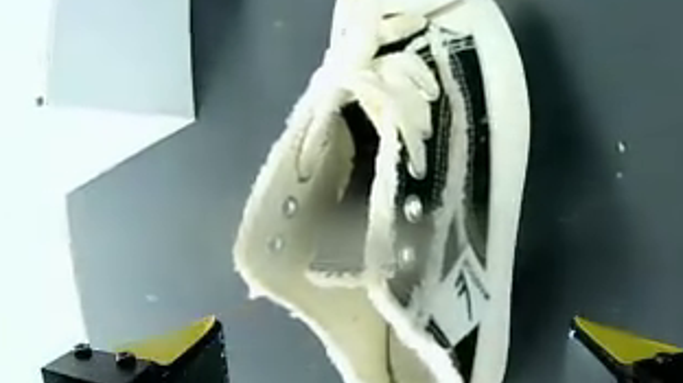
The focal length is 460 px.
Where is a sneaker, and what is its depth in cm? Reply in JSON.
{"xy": [379, 226], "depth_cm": 15.9}
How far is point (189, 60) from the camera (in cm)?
38.1
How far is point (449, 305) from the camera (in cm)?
18.6
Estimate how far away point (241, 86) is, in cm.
34.6
